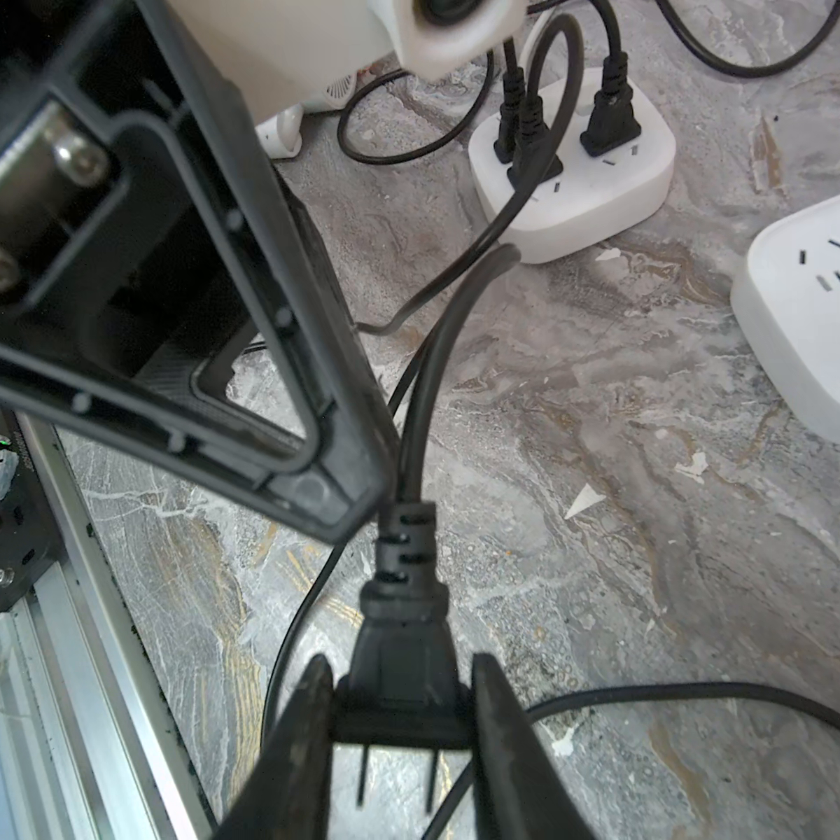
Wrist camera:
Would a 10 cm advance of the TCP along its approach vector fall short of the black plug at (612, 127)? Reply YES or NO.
YES
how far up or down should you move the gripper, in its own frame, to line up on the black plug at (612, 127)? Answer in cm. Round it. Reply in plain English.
The TCP, moving up or down in the gripper's own frame to center on the black plug at (612, 127), needs to go 10 cm up.
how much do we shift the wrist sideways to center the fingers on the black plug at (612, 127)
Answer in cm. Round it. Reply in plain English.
Measured left/right from the fingertips, the black plug at (612, 127) sits 11 cm to the right.
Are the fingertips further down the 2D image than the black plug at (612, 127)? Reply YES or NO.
YES.
